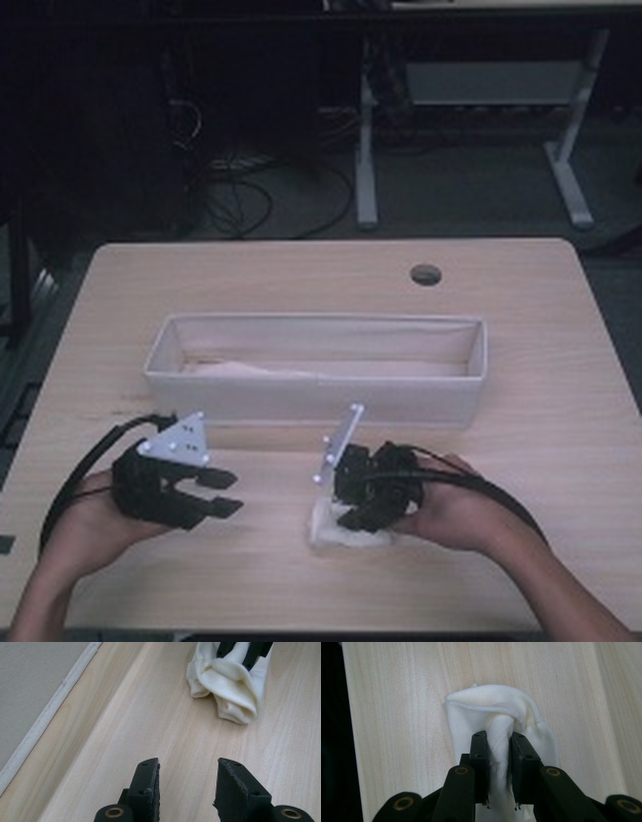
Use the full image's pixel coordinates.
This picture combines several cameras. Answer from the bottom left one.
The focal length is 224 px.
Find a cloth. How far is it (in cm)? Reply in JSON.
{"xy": [229, 685], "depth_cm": 17.6}
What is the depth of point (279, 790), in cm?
17.1
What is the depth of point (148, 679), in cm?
20.6
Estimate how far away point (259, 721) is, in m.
0.19
